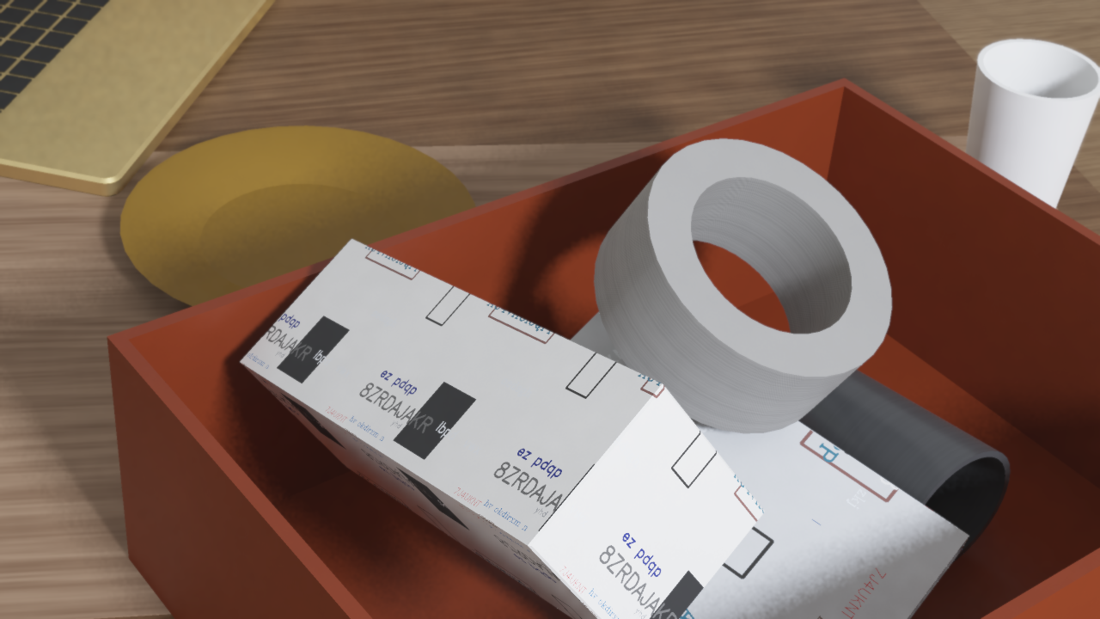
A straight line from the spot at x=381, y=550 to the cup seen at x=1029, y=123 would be 403 millimeters long.
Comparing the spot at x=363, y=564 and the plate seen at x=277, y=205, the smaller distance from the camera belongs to the spot at x=363, y=564.
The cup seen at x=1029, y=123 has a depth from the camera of 933 millimeters.
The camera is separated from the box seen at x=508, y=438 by 607 millimeters.
